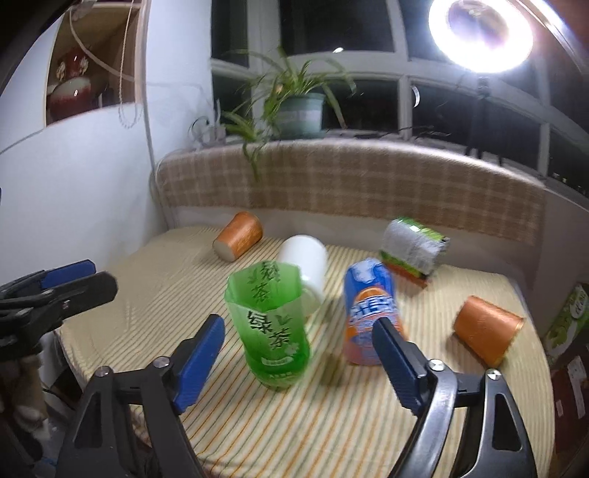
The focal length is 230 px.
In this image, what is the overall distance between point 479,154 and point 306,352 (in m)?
1.245

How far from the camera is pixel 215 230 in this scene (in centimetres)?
53.7

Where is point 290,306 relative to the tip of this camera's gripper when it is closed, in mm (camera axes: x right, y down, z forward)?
(-5, -1, 27)

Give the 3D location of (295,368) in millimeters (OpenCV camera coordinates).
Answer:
(0, 102, 189)

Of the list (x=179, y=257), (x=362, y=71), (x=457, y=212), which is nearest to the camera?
(x=457, y=212)

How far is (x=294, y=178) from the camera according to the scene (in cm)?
42.6

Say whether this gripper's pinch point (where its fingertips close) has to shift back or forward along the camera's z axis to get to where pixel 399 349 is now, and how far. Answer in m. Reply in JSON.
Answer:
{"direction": "back", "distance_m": 0.049}

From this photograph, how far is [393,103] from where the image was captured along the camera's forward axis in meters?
0.847

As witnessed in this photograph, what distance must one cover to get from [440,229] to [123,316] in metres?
0.594

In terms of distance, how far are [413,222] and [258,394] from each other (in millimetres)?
340

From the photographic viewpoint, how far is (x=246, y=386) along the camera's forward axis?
0.209 m

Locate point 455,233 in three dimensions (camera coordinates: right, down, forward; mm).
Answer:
(315, -44, 366)

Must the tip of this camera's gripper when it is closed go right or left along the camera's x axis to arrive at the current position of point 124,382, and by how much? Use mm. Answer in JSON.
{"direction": "left", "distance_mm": 65}

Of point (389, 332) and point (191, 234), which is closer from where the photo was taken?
point (389, 332)

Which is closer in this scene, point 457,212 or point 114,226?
point 457,212

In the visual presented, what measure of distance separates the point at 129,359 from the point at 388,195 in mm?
492

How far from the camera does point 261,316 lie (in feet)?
0.493

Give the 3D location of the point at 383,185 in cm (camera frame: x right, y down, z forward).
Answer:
(15.8, -12.7, 37.7)

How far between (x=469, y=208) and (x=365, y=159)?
22.3 cm

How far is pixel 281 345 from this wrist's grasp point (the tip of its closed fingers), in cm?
5.5

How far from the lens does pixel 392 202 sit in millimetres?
386

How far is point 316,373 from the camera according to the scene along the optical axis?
0.225m

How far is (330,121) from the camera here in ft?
3.296

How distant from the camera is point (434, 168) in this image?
0.326 metres

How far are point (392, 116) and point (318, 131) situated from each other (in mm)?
659

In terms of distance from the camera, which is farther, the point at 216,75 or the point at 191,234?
the point at 216,75

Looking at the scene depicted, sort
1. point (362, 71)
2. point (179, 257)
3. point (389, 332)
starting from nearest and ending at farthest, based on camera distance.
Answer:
point (389, 332) < point (179, 257) < point (362, 71)
